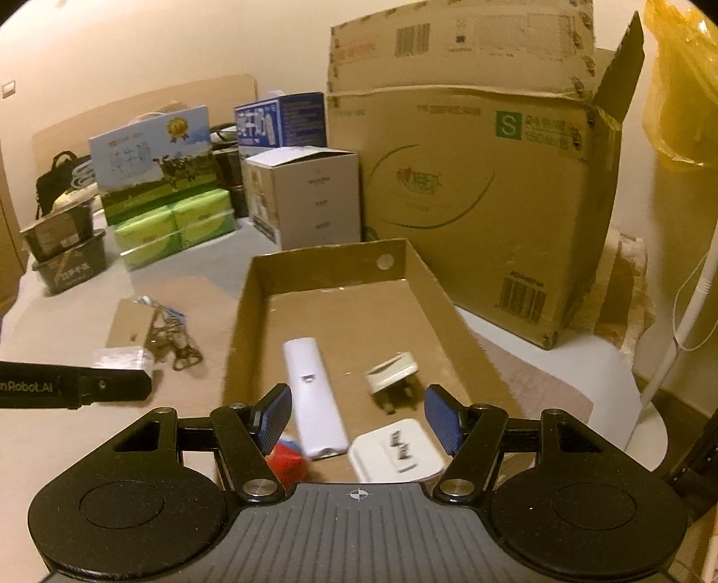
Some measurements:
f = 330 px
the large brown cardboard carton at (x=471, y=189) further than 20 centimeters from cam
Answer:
yep
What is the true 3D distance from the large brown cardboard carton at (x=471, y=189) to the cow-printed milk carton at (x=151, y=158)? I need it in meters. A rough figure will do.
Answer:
0.62
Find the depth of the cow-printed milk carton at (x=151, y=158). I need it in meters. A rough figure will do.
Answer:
0.55
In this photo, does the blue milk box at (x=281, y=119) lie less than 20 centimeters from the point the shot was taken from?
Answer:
nope
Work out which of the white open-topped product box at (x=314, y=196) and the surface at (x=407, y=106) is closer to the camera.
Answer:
surface at (x=407, y=106)
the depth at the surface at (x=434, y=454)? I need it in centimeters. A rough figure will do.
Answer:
23
